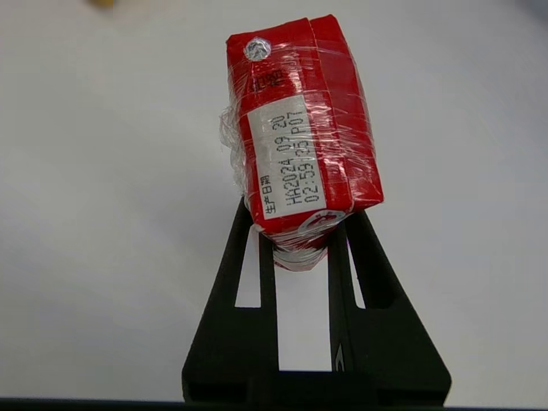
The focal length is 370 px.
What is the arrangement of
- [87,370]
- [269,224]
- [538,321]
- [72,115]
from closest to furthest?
[269,224], [87,370], [72,115], [538,321]

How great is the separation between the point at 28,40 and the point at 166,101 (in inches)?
3.70

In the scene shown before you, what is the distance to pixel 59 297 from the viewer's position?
0.173 metres

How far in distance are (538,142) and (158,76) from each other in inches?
12.15

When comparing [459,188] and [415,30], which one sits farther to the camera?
[415,30]

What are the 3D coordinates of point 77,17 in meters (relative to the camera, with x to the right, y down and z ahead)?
(-0.132, -0.126, 0.242)

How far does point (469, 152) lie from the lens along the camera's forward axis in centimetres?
28.9

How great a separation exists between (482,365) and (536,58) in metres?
0.304

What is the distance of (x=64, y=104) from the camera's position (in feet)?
0.702

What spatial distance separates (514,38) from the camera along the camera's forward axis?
1.202 feet

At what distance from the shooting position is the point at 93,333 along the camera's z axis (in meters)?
0.171

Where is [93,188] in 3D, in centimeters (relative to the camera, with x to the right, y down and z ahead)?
(-9.9, -0.9, 19.9)

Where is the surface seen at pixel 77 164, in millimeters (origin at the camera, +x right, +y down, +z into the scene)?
(-110, -23, 202)

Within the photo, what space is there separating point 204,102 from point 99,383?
0.564 ft

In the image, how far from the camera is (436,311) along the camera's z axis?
0.226 m

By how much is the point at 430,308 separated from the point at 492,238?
78mm

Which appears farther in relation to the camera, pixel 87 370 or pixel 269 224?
pixel 87 370

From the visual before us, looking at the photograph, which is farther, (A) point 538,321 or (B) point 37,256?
(A) point 538,321

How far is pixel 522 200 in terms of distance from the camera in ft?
0.931

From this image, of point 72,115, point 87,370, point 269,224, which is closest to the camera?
point 269,224

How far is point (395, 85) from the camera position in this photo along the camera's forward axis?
0.973ft

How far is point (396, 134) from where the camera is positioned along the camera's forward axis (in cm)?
27.6

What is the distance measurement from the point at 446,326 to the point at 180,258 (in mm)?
162
